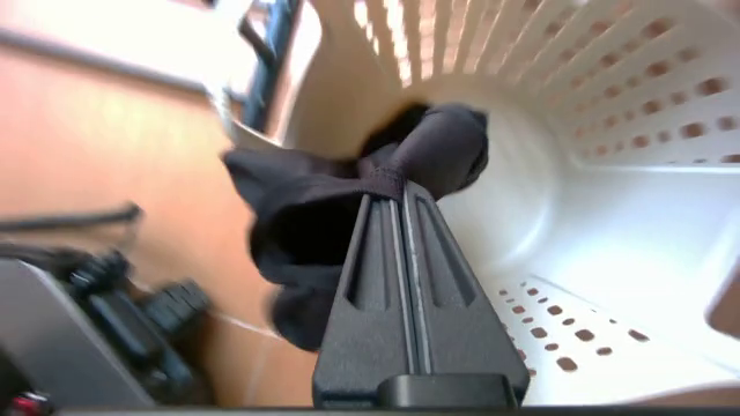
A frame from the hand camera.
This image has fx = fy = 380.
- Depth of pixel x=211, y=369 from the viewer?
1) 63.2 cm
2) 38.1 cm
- 1) 63.2 cm
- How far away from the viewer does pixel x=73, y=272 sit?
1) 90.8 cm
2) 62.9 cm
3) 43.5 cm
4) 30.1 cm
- 3) 43.5 cm
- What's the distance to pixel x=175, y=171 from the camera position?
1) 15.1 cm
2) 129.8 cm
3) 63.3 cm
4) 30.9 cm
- 3) 63.3 cm
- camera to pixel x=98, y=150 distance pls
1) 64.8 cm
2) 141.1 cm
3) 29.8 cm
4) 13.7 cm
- 1) 64.8 cm
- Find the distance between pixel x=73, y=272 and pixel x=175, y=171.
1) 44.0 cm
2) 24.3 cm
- 2) 24.3 cm
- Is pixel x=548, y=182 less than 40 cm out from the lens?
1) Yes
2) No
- 2) No
